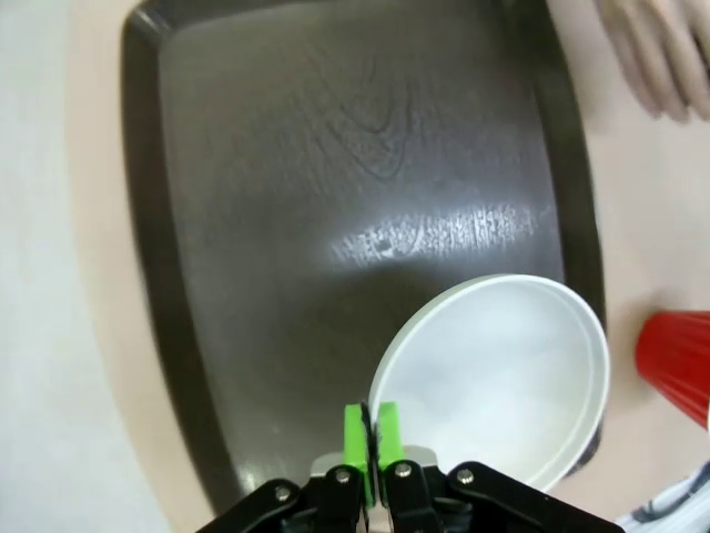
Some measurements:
> Which one is closer up, the white bowl at x=499, y=376 or the spot at pixel x=523, y=47?
white bowl at x=499, y=376
> The spot at pixel x=303, y=43 — depth in cm? Digits only.
23.0
> So which is further, the spot at pixel x=600, y=123 or the spot at pixel x=530, y=310?
spot at pixel x=600, y=123
> As seen in the photo, which lies farther from the camera: the spot at pixel x=544, y=388 or the spot at pixel x=114, y=64?
spot at pixel x=114, y=64
> Depth of the spot at pixel x=237, y=390 from the viewer in cm? Digits only.
24.7
> distance from the spot at pixel x=544, y=388 to the spot at pixel x=600, y=123 in cm? Digits only.
21.8
